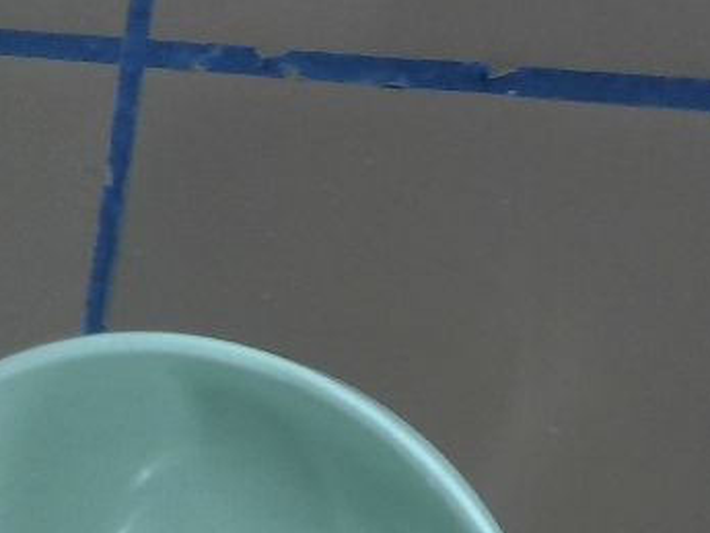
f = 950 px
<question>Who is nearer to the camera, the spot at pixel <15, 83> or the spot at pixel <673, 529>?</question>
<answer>spot at pixel <673, 529></answer>
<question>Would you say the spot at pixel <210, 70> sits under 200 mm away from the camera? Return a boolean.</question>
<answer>false</answer>
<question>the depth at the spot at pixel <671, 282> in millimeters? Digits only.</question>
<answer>274</answer>
